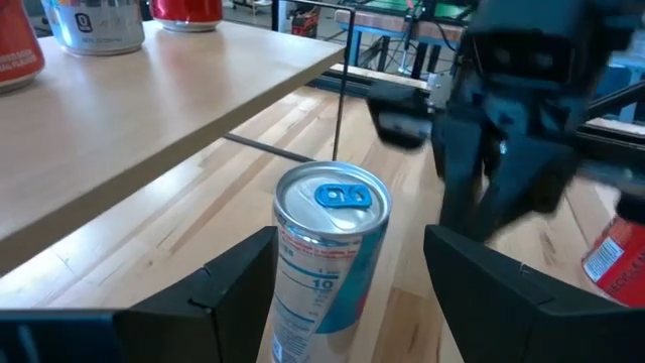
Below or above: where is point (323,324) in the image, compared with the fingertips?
below
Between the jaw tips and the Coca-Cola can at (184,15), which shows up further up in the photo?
the Coca-Cola can at (184,15)
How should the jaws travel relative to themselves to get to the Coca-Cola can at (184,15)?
13.8 centimetres left, 9.9 centimetres up, 23.1 centimetres forward
